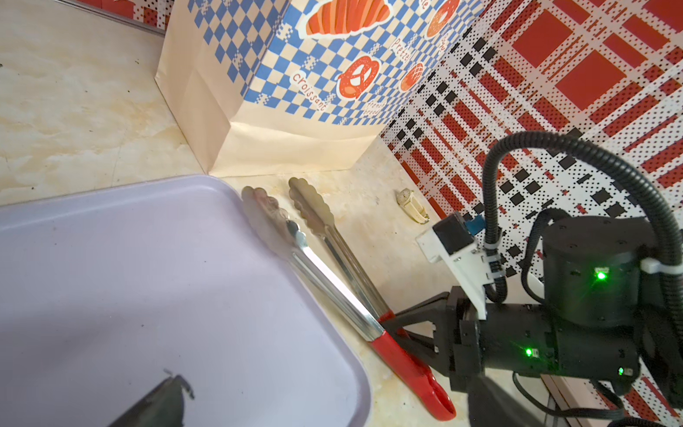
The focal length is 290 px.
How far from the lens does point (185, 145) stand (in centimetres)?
32.6

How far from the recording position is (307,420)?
22.7 centimetres

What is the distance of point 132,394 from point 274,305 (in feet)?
0.399

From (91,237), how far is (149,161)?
98 mm

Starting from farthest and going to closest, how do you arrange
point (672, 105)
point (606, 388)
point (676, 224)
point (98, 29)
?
point (672, 105) → point (98, 29) → point (606, 388) → point (676, 224)

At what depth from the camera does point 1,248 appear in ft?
0.566

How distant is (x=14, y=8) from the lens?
0.293 metres

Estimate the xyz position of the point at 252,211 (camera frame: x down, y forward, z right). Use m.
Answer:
(-0.002, 0.300, -0.092)

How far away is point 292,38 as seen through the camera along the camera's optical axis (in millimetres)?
242

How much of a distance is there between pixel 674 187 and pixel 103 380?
770 mm

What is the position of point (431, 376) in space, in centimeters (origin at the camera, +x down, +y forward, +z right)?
(16.2, 31.1, 9.4)

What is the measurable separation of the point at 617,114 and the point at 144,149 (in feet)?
2.372

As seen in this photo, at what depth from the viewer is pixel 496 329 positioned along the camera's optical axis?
0.868 ft

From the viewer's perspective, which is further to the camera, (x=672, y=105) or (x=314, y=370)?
(x=672, y=105)

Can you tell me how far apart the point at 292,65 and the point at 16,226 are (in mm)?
229

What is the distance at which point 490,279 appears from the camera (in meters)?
0.282

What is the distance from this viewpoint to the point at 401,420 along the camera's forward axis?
0.285m

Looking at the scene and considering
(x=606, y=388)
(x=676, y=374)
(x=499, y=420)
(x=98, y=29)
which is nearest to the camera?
(x=499, y=420)

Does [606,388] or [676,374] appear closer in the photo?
[676,374]

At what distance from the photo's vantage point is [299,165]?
16.14 inches

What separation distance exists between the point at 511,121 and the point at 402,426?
0.585 metres

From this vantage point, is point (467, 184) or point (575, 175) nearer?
point (575, 175)

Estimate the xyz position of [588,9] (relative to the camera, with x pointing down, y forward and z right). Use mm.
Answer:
(-330, 551, 428)
